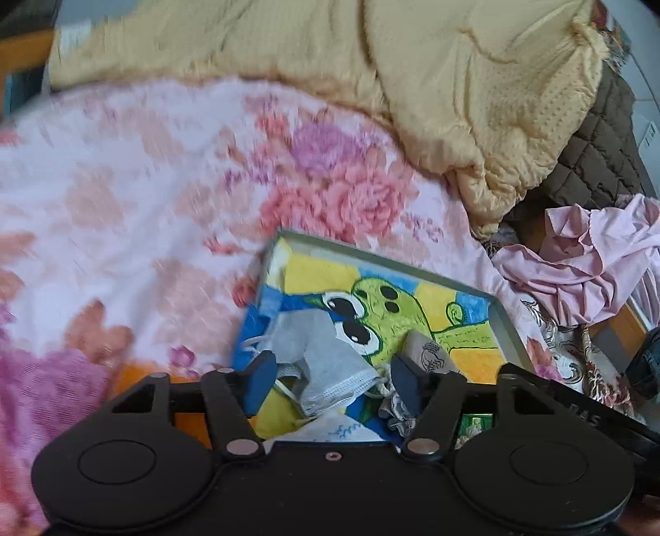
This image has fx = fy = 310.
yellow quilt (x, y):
453,82
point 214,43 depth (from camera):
442 millimetres.
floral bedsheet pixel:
145,197
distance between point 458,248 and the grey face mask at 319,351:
408 millimetres.
